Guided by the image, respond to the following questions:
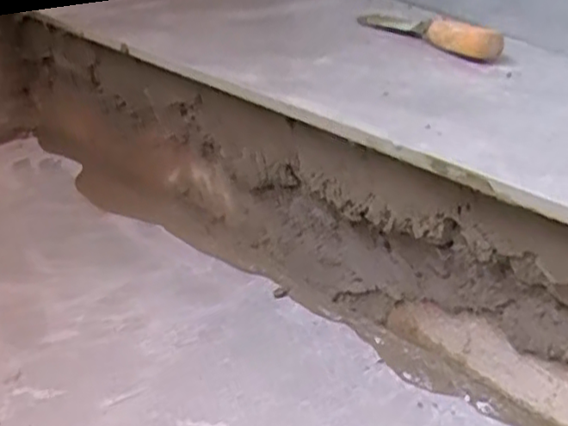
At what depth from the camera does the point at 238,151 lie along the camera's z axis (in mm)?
516

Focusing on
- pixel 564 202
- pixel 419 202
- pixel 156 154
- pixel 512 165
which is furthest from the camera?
pixel 156 154

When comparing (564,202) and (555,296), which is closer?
(564,202)

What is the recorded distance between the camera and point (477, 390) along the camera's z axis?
40.7 centimetres

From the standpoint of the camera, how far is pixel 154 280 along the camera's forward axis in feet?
1.755

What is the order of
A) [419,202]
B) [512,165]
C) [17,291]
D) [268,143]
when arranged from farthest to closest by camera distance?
[17,291] → [268,143] → [419,202] → [512,165]

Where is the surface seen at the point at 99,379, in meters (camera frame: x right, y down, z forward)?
(-0.120, 0.109, 0.440)

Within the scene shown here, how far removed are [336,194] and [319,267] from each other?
8.4cm

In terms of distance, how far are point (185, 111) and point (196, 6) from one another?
0.500 feet

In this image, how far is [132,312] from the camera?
50.3cm

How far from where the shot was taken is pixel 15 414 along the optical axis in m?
0.415

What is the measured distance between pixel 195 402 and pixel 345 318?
0.123m

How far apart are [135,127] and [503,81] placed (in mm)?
357

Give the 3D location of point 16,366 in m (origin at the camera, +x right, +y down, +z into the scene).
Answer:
(-0.181, 0.104, 0.457)

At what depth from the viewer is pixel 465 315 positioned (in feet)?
1.312

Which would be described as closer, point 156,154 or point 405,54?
point 405,54

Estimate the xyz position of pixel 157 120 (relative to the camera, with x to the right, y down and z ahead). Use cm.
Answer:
(-11.2, -8.2, 59.5)

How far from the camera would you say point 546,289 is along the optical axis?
340 millimetres

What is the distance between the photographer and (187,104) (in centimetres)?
54.6

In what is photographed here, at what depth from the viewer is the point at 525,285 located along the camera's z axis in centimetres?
35.2

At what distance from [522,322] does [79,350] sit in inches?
11.50

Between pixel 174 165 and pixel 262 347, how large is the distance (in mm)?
218

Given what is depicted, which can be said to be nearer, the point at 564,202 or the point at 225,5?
the point at 564,202
